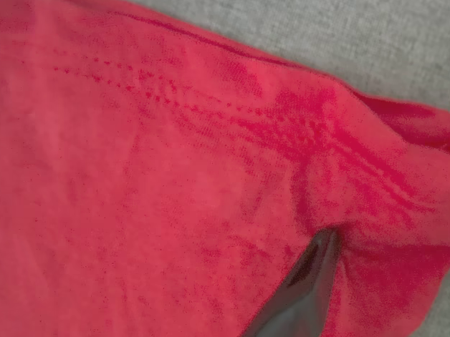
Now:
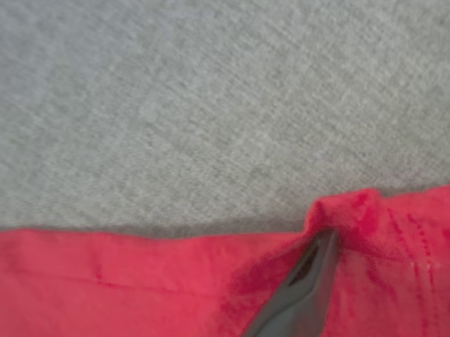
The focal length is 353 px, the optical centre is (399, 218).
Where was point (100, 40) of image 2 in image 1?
out of view
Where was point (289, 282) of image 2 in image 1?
on the gripper
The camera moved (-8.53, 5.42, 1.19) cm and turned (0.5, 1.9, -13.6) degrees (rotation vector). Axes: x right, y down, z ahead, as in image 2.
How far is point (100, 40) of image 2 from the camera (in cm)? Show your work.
Match in image 1: out of view, so can't triangulate
Depth ≈ 8.2 cm
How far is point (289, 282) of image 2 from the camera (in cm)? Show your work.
Match in image 1: it moves with the camera, so can't triangulate
Depth ≈ 8.1 cm
